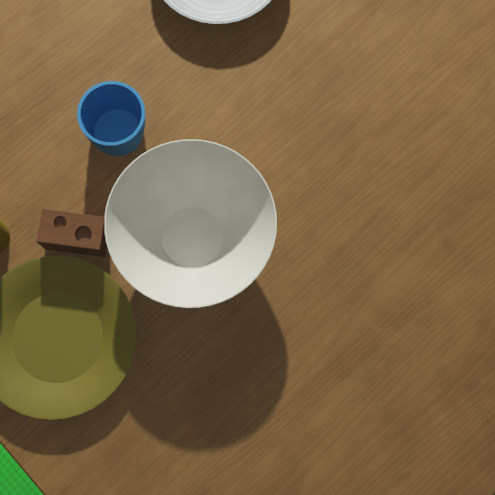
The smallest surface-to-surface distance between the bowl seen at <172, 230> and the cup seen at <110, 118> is 0.032 meters.
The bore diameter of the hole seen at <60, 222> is 0.013 meters.
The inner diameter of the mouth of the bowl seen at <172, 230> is 0.168 meters.
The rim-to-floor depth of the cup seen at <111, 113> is 0.056 meters.
